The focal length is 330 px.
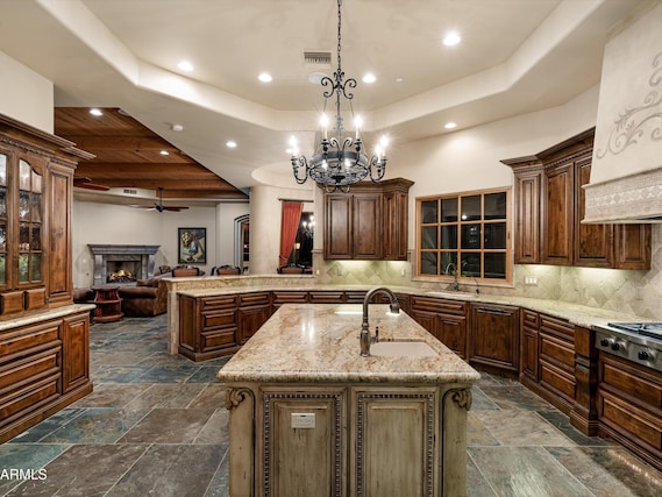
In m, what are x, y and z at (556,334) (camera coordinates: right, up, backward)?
(2.13, -0.81, -3.09)

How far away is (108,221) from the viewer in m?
10.4

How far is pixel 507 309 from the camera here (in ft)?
12.3

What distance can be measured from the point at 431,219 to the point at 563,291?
6.47 ft

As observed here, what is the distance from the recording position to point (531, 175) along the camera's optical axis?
3.78m

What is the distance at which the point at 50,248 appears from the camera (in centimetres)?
309

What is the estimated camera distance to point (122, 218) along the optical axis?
35.0 ft

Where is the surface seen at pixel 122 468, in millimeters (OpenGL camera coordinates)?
(-1400, -1481, -2253)

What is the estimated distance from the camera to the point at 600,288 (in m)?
3.30

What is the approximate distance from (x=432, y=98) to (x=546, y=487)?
385 centimetres

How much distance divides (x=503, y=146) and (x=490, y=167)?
292mm

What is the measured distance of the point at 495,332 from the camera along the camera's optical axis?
385 cm

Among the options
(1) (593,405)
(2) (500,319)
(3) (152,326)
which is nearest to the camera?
(1) (593,405)

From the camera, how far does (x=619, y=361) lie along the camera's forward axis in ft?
7.94

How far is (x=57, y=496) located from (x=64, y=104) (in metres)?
3.75

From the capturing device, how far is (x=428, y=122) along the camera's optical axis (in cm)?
431

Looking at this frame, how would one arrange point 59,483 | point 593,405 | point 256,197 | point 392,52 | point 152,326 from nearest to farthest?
point 59,483 < point 593,405 < point 392,52 < point 152,326 < point 256,197

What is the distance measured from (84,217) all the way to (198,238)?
3.21 meters

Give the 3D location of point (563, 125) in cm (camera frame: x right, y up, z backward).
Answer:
(268, 142, -376)

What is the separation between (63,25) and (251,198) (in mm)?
5958

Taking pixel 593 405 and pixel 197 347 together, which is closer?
pixel 593 405

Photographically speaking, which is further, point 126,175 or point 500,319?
point 126,175

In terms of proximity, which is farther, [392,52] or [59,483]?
[392,52]
